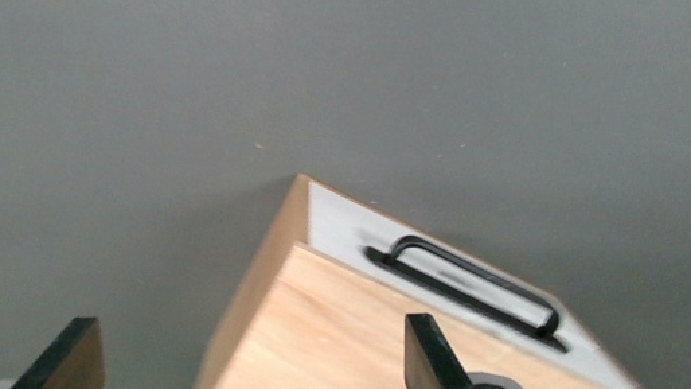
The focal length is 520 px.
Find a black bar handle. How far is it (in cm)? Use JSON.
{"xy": [386, 260], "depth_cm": 44.8}
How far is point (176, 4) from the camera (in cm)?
56.4
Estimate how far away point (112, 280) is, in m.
0.65
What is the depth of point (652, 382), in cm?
64.6
